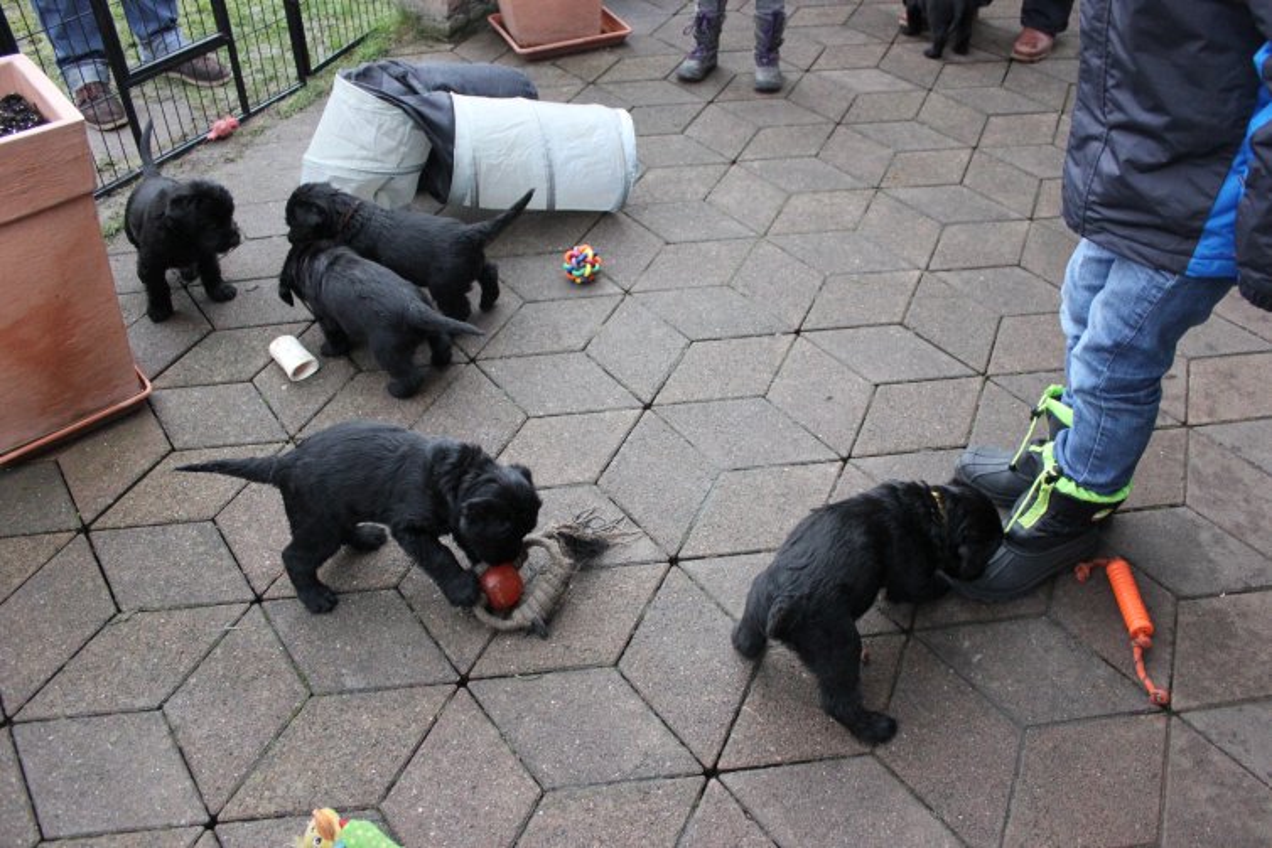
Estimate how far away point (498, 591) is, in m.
2.936
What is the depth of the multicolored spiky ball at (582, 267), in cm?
429.3
